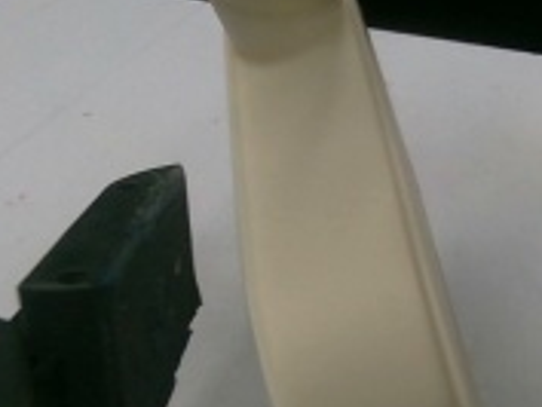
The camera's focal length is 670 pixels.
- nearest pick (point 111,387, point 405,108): Point 111,387.
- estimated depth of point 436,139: 331 millimeters.
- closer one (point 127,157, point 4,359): Point 4,359.
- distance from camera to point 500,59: 392 millimeters.
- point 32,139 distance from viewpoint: 363 millimeters.
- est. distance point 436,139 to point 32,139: 209 millimeters.
